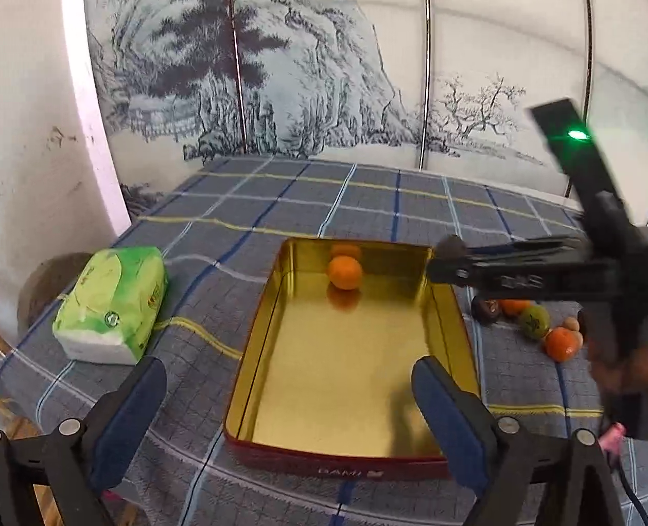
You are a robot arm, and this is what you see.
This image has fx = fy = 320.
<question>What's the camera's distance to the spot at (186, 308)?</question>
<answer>29.3cm</answer>
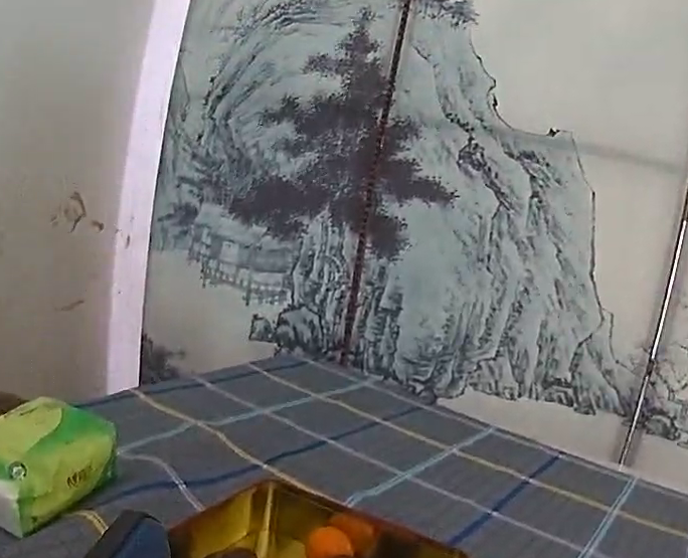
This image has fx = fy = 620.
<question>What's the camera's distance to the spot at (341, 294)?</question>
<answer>106.0cm</answer>
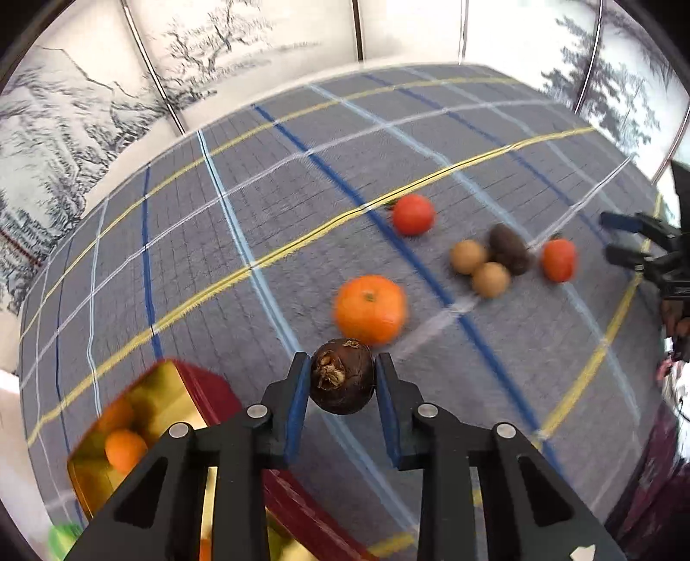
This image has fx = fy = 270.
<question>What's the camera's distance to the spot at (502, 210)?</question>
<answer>20.1cm</answer>
